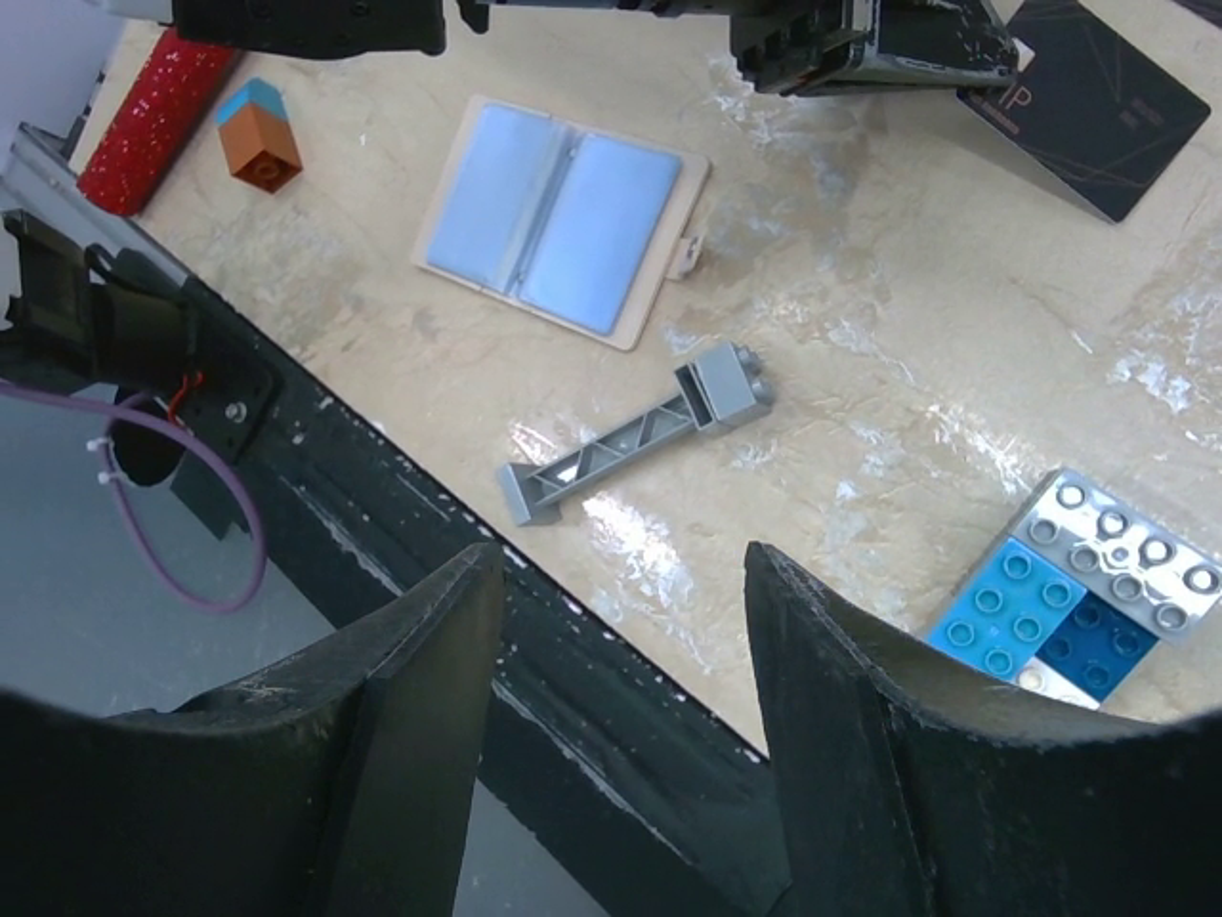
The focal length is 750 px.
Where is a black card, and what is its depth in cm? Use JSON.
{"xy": [1104, 119], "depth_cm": 30.4}
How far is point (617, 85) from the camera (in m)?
0.398
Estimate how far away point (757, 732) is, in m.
0.350
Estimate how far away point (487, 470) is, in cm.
42.0
